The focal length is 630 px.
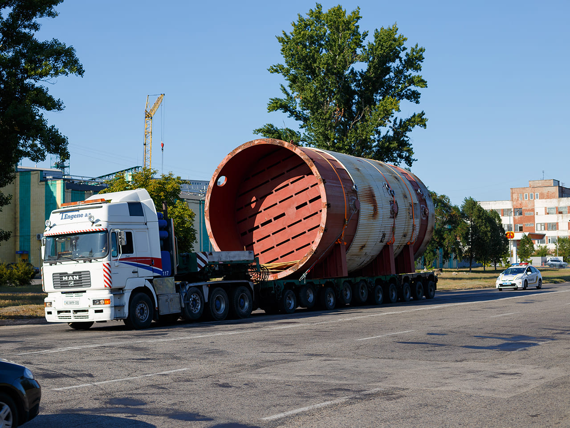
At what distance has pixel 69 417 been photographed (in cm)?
659

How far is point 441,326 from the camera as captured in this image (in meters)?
15.4

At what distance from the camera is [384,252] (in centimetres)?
2545

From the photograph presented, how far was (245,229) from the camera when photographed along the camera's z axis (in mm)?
23219

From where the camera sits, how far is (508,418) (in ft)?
20.9

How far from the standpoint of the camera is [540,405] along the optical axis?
695cm

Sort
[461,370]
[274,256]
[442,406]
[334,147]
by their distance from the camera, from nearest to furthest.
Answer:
1. [442,406]
2. [461,370]
3. [274,256]
4. [334,147]

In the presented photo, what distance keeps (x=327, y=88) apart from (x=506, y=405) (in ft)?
117

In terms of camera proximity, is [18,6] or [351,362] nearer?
[351,362]

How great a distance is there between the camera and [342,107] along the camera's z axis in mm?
40750

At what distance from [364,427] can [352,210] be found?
1634 centimetres

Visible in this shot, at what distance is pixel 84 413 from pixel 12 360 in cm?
437

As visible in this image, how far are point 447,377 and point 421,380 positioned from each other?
16.0 inches

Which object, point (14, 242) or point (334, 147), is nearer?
point (334, 147)

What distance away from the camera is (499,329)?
14578 millimetres

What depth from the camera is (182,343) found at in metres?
12.6

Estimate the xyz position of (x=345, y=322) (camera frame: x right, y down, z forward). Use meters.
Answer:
(1.61, 2.90, 16.81)

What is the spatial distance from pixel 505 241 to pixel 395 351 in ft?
210

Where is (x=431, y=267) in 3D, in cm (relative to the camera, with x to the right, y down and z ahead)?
(1431, 524, 6138)

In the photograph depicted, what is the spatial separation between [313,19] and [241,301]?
1100 inches

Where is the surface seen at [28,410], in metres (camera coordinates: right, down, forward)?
(-2.33, 1.78, 5.70)

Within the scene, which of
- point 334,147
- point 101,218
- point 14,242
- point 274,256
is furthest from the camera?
point 14,242

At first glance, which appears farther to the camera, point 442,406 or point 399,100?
point 399,100
